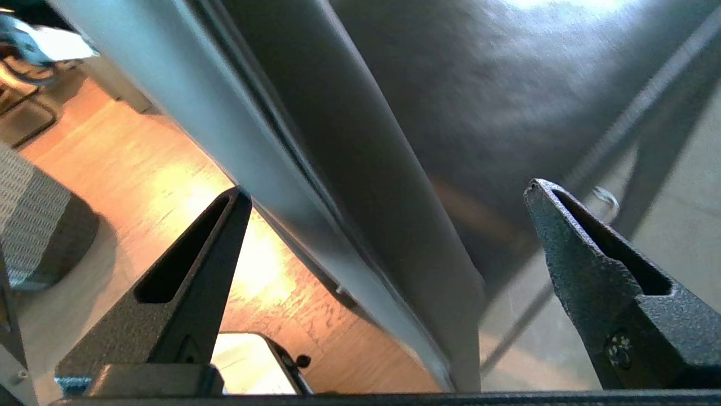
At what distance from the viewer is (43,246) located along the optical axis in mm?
1060

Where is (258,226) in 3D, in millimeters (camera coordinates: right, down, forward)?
(-309, 58, 1053)

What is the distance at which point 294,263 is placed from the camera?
3.076 feet

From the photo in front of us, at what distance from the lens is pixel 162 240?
44.54 inches

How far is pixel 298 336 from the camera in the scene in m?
0.819

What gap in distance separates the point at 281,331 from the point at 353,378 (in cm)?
20.9

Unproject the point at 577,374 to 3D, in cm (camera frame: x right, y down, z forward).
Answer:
(37.1, 29.2, 62.9)

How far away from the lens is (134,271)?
1.096 m

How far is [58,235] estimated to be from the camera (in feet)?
3.610

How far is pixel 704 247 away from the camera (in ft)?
2.216

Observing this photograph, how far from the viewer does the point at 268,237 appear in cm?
101.8

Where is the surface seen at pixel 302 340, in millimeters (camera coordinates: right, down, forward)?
(-140, 299, 810)

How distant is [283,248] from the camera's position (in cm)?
97.5
